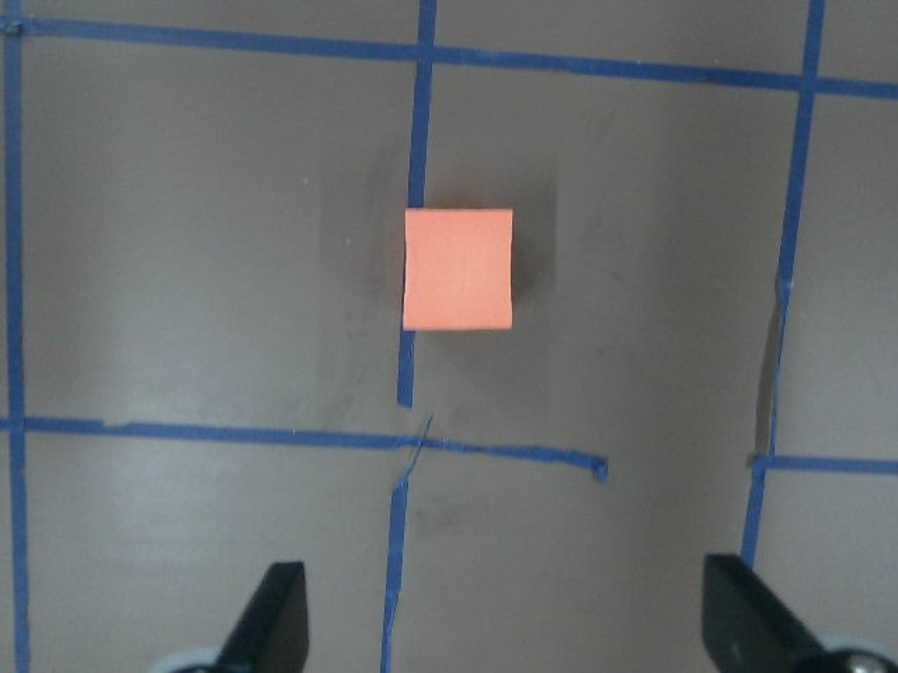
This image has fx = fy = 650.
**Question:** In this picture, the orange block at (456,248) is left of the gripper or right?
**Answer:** Left, I think.

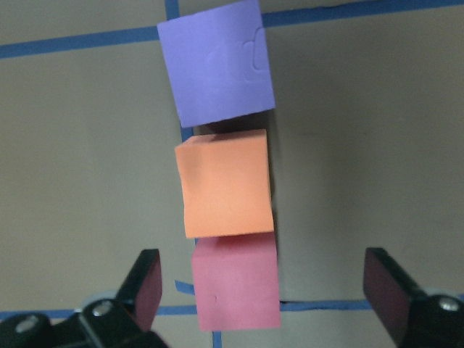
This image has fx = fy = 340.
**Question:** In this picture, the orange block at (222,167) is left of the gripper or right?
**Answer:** Left, I think.

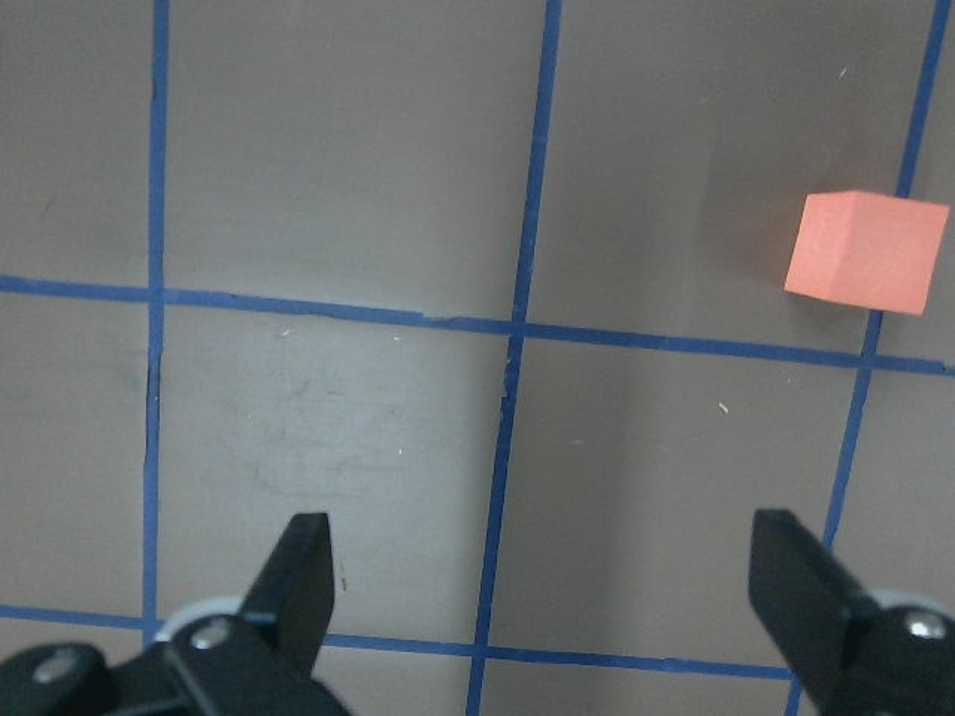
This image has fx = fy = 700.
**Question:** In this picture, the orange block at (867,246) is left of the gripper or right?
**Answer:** Right, I think.

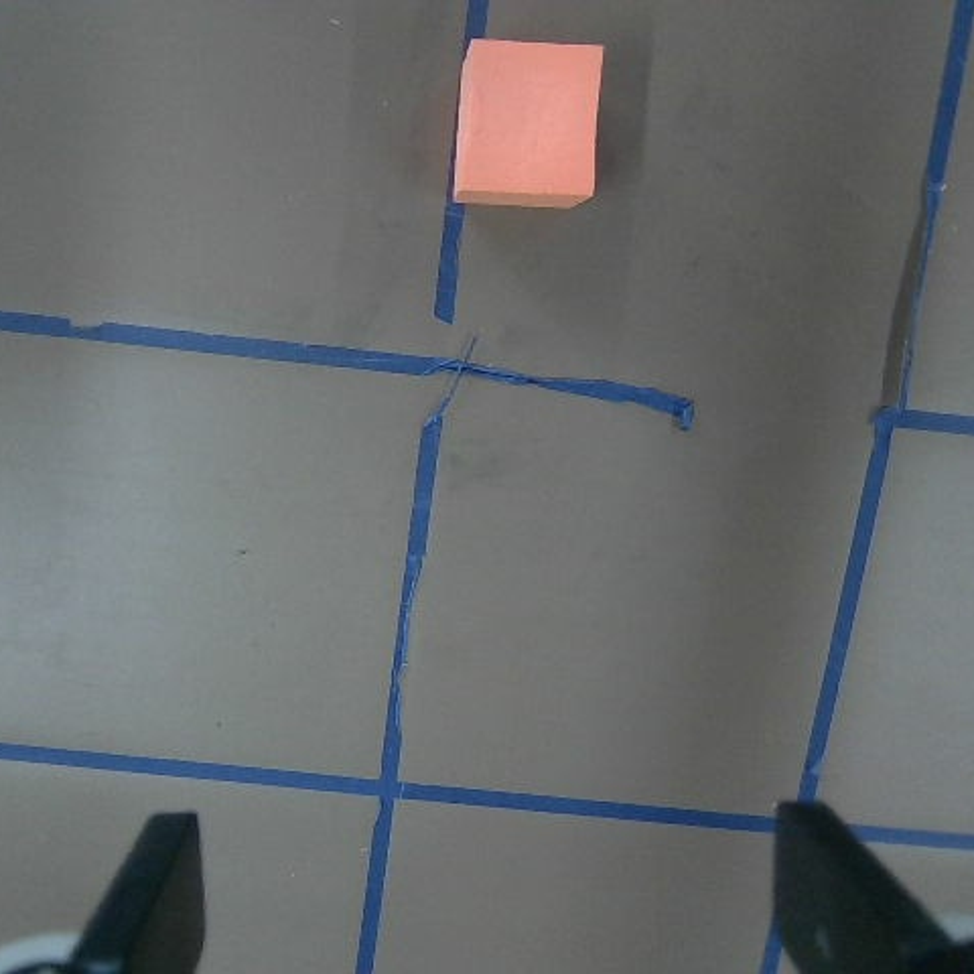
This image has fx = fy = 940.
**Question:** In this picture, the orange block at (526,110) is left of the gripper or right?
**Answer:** Right, I think.

